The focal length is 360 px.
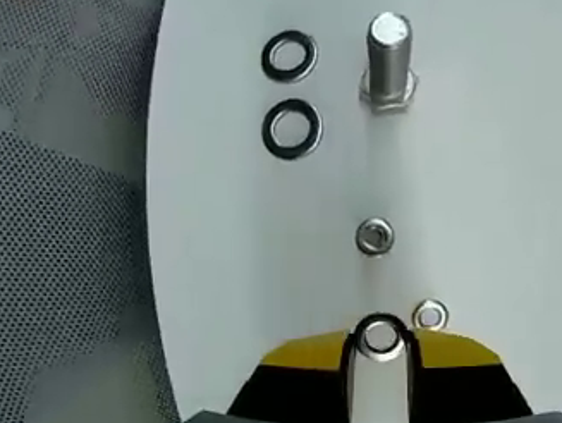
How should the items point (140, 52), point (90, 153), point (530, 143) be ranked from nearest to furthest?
1. point (530, 143)
2. point (90, 153)
3. point (140, 52)

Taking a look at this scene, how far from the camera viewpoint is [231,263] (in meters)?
0.209

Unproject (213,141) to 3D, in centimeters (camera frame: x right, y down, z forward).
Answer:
(-4.2, -4.1, 21.8)

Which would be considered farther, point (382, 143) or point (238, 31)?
point (238, 31)

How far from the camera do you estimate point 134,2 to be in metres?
0.248

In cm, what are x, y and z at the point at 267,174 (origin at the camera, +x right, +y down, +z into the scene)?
(-0.8, -2.1, 20.6)

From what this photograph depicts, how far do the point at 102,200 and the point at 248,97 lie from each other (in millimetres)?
135

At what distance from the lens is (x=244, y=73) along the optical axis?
0.217 metres

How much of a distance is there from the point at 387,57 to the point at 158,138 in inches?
6.24

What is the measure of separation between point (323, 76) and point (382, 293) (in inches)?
5.02

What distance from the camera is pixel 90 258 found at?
9.52 inches

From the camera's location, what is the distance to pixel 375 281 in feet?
0.608

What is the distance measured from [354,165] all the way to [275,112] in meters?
0.056

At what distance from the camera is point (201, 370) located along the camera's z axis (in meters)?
0.210

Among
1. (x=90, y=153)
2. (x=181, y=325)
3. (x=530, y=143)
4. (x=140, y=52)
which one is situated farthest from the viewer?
(x=140, y=52)

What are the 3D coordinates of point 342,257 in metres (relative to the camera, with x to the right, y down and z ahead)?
(0.032, 0.025, 0.191)

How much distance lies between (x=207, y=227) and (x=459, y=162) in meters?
0.149

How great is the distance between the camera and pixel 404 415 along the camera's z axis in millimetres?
176

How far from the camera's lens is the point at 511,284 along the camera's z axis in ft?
0.540

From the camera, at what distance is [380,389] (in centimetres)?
18.1

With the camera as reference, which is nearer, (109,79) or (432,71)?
(432,71)

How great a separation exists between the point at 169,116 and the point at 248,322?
13.9 cm

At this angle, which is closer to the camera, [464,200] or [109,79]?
[464,200]
